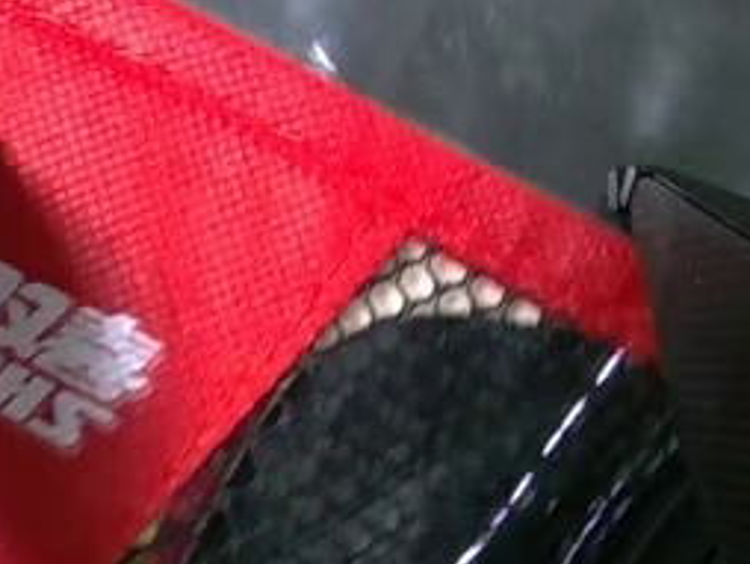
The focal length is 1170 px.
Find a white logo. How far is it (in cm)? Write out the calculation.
Pixel: (54, 367)
Edges: (17, 423), (69, 300)
Span in the image = sqrt((69 - 17)^2 + (423 - 300)^2) = 134 px
Real span ≈ 1.5 cm
Distance from the camera = focal length * real span / span in the image = 1170 * 1.5 / 134 = 13.1 cm
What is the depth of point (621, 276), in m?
0.130
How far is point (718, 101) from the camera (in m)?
0.134
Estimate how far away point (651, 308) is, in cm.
12.8
